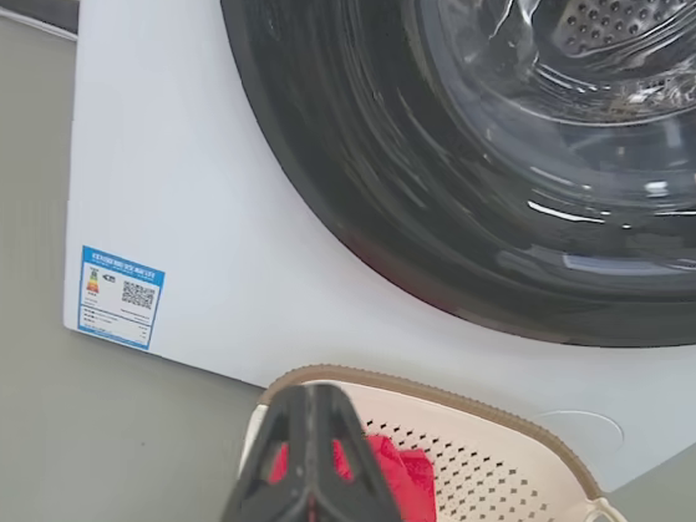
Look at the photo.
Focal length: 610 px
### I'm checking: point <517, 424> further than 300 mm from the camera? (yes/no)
yes

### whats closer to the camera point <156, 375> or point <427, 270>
point <427, 270>

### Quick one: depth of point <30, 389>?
521 mm

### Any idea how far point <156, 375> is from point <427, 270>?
294 mm

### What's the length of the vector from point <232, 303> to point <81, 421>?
172 mm

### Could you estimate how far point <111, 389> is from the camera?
552 mm

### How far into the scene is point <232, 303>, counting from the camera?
546 mm

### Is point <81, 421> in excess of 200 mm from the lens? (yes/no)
yes

